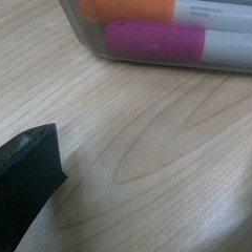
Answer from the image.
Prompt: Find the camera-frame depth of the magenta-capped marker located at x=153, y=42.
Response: 10.4cm

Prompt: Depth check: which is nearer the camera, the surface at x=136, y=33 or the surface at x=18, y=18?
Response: the surface at x=136, y=33

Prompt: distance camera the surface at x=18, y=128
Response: 11.3cm

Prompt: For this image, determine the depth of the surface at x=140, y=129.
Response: 10.7cm

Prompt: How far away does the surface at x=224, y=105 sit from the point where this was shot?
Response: 10.8cm

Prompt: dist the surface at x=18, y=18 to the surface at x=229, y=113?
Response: 13.4cm

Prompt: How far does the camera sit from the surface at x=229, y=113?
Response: 10.6cm

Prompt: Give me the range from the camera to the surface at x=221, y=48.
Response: 10.0cm

